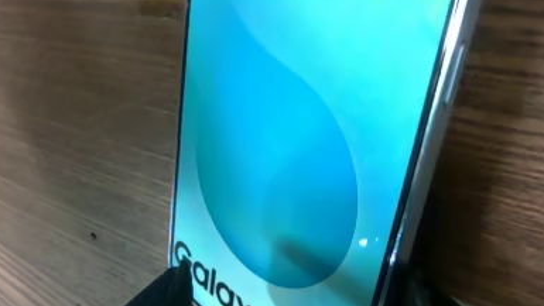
* **distance from camera to the spot at (530,41):** 3.0 in
* **Distance (the spot at (349,99), the spot at (416,274)):** 1.4 in
* **distance between the spot at (530,41) and the spot at (105,134):** 5.2 in
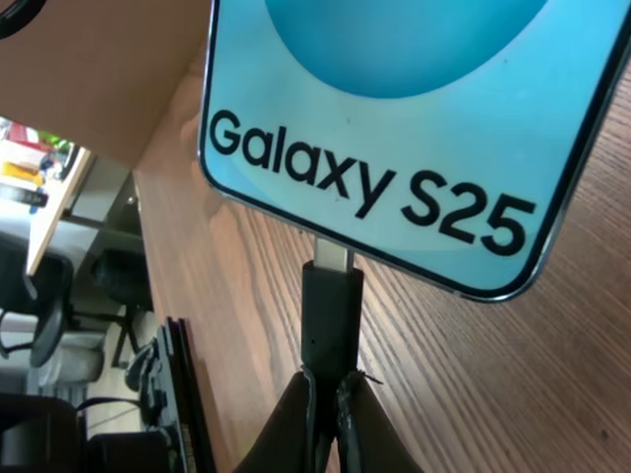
* **distance from camera to the spot at (20,442):** 10.9 in
* **Distance (the spot at (20,442), the spot at (317,114)):** 12.5 in
* **distance between the spot at (420,199) and the spot at (86,24):** 27.5 in
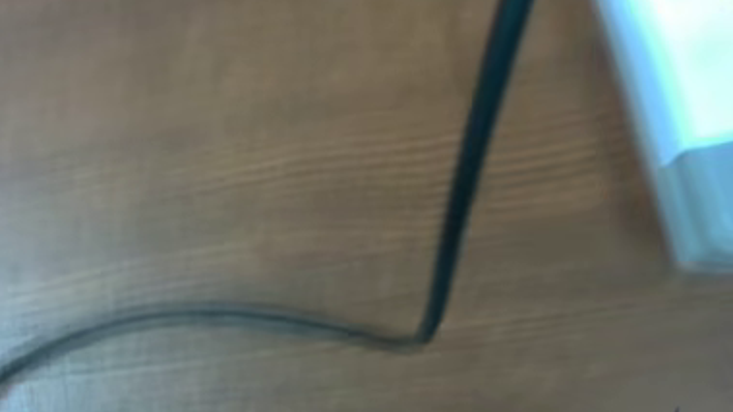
* **distance from camera to the spot at (393,176):** 7.9 in
* **Distance (the spot at (410,78), the spot at (360,18)):** 1.1 in
* **distance between the spot at (279,126) and the spot at (393,176):** 1.7 in
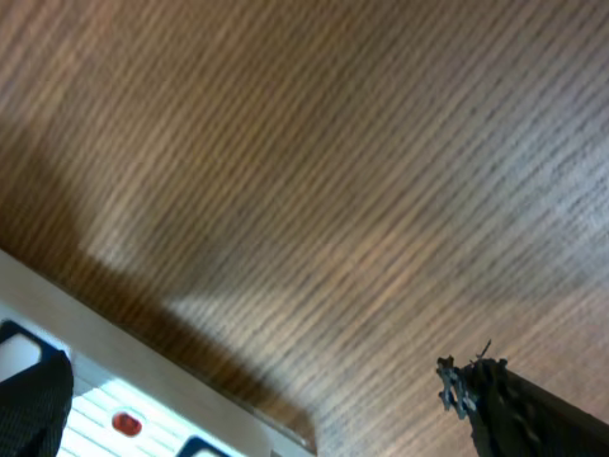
* **distance from camera to the spot at (197,201):** 4.2 in
* **Distance (the spot at (391,33), the spot at (52,216)):** 3.8 in
* **distance between the spot at (273,92) and the spot at (197,201):** 1.3 in
